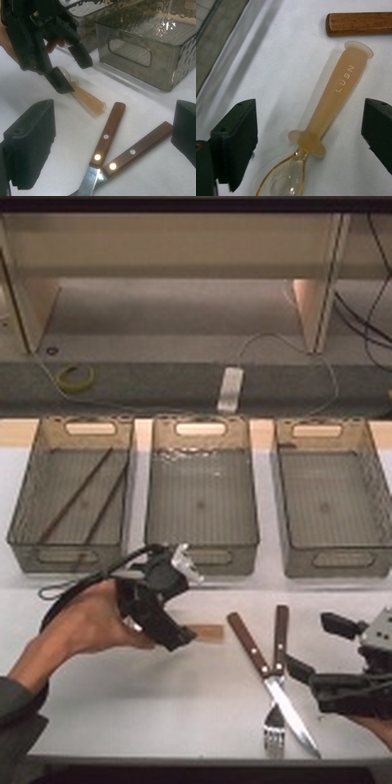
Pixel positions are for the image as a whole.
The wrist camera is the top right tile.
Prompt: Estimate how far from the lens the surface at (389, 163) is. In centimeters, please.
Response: 7.6 centimeters

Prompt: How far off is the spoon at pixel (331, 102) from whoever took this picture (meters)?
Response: 0.126 meters

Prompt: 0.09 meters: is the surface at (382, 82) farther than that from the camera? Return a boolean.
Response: true

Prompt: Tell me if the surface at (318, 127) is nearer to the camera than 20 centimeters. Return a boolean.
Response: true

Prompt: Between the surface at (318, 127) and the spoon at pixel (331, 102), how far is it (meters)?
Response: 0.020 meters

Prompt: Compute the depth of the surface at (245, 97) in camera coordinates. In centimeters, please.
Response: 13.1 centimeters

